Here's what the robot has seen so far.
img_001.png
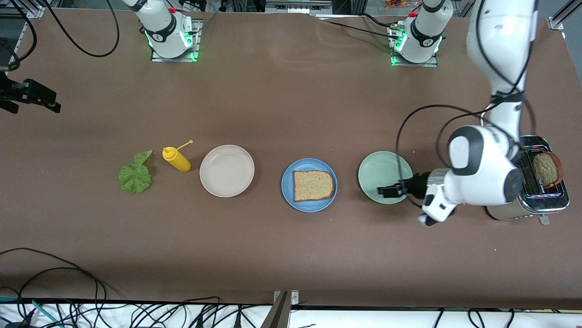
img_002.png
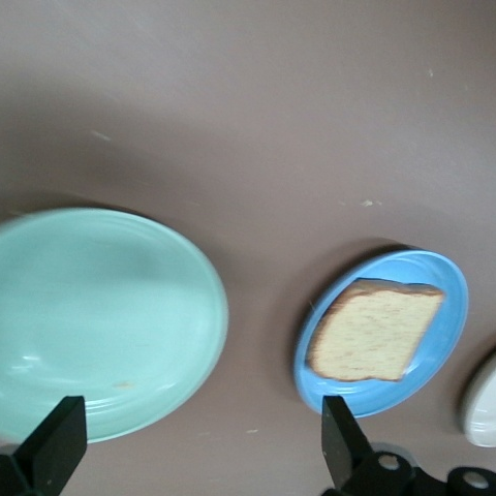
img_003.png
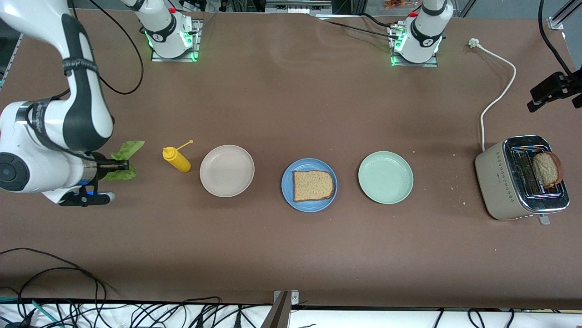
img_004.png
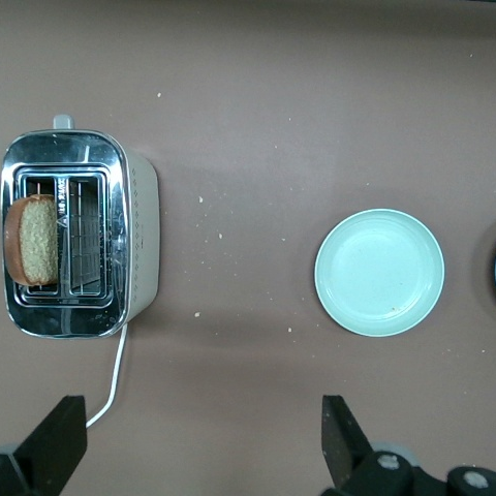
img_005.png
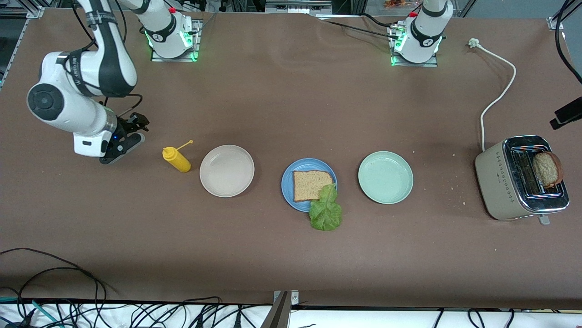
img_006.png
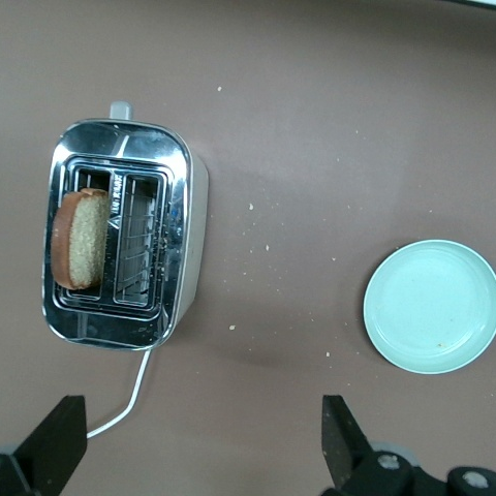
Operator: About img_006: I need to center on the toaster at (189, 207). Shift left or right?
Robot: left
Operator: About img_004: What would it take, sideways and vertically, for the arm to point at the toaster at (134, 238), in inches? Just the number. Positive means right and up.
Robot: [-4.2, 2.0]
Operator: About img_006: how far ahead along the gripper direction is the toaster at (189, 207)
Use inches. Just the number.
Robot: 10.6
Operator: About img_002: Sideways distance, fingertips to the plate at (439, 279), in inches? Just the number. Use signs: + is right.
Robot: 8.7
